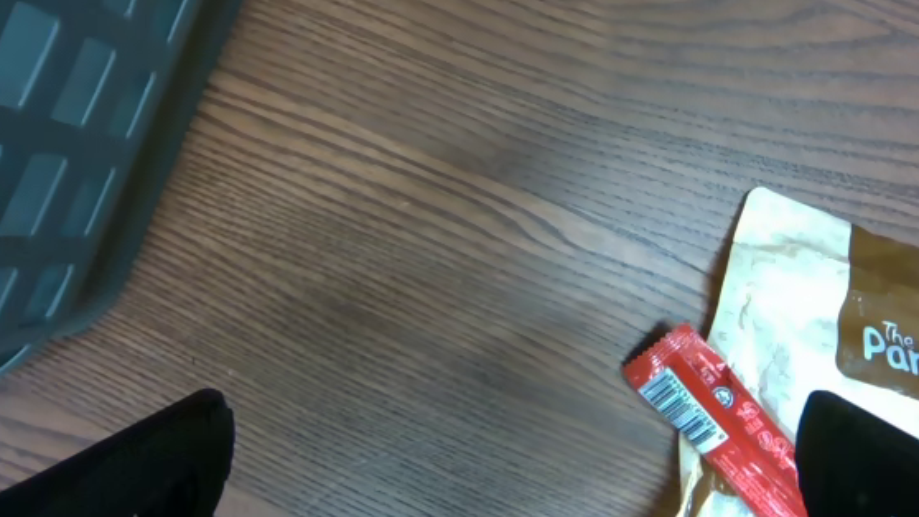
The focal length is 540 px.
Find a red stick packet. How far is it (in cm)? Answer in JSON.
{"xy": [712, 420], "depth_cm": 20.1}
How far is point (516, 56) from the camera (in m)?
0.23
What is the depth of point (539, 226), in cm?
22.3
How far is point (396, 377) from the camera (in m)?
0.22
